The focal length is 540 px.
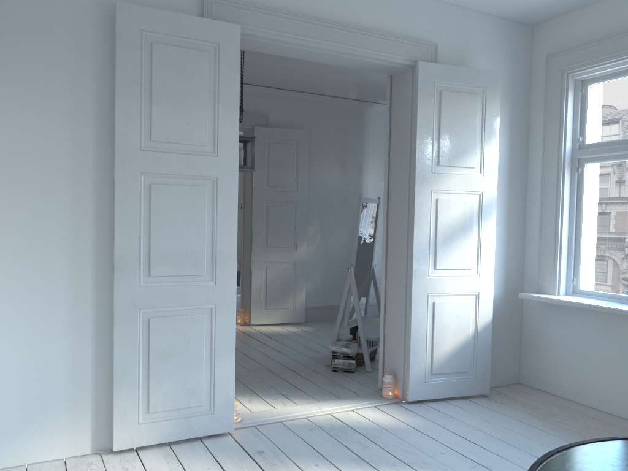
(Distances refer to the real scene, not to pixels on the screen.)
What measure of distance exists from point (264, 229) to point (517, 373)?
3275mm

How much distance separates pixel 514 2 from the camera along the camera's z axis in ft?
12.5

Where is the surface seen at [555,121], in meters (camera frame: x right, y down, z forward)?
(1.77, -0.90, 3.97)

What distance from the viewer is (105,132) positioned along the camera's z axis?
283cm

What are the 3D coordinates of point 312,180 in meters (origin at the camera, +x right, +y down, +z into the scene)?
(-0.02, -0.81, 6.80)

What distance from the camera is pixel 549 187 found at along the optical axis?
13.2 feet

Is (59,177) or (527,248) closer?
(59,177)

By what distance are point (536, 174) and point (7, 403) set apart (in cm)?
381

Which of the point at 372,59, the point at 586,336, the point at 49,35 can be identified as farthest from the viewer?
the point at 586,336

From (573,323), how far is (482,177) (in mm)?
1243

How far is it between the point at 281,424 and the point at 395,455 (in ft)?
2.51

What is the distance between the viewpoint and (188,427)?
3.04m

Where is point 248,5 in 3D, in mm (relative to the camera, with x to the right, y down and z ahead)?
(-376, -1382, 3127)

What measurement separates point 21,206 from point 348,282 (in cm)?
266

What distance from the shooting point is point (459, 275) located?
3.85m

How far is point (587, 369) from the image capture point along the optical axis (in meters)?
3.82

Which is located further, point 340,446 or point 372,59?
point 372,59

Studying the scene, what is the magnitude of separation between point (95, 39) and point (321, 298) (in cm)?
465

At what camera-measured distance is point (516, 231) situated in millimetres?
4256

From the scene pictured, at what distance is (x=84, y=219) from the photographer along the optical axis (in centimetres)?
280

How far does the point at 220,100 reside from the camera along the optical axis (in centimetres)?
303

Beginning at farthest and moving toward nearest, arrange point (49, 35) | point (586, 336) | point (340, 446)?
point (586, 336) → point (340, 446) → point (49, 35)

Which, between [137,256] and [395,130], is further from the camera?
[395,130]
